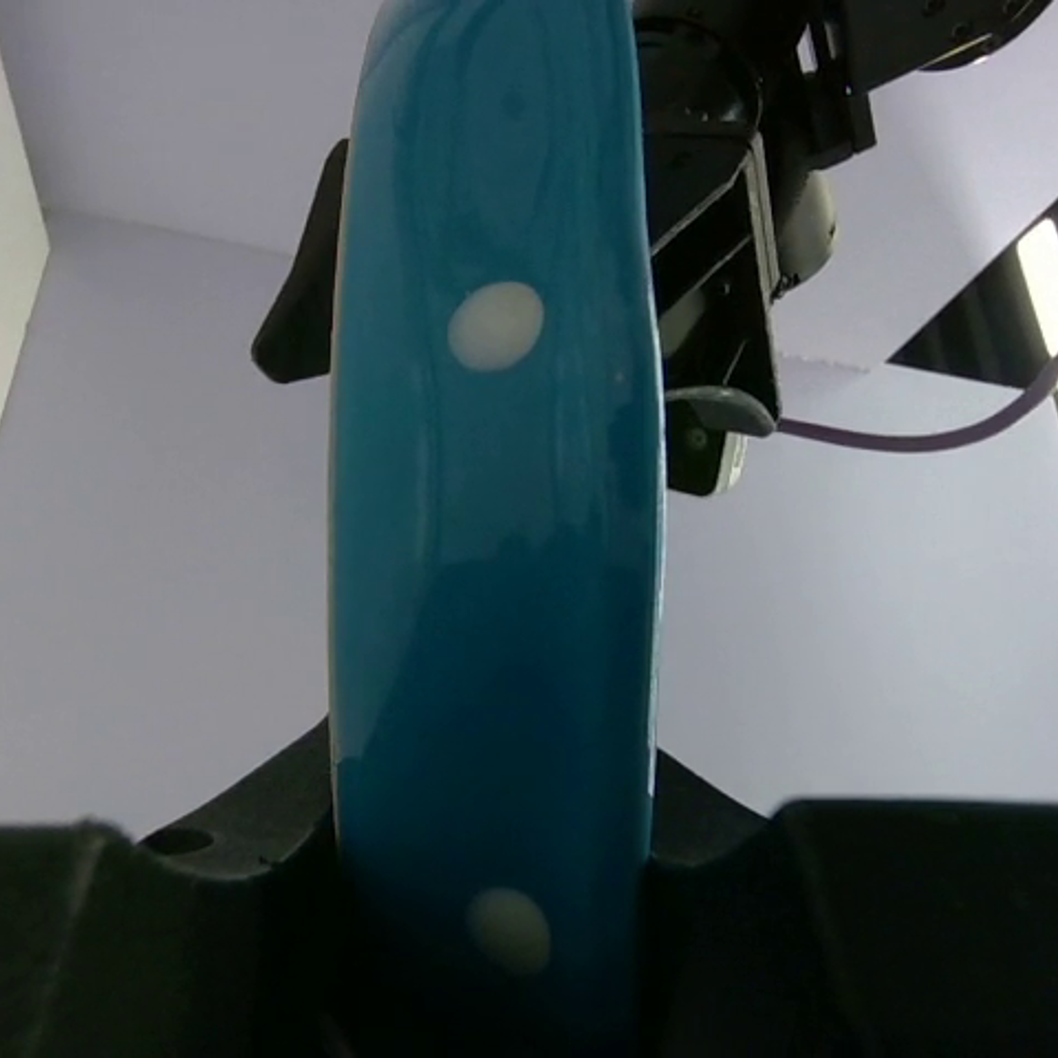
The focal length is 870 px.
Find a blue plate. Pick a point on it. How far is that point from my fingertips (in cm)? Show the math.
Where the fingertips would meet: at (464, 671), depth ≈ 14.9 cm
Blue plate: at (497, 353), depth ≈ 6.9 cm
Forward = object depth - fingertip depth = 6.9 - 14.9 = -8.0 cm
Right of the fingertips ≈ 0.4 cm
Down from the fingertips ≈ -3.8 cm
Total distance = sqrt(forward^2 + right^2 + down^2) = sqrt((-8.0)^2 + 0.4^2 + (-3.8)^2) = 8.9 cm
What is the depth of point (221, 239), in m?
0.844
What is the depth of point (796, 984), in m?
0.036
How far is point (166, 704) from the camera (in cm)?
67.5
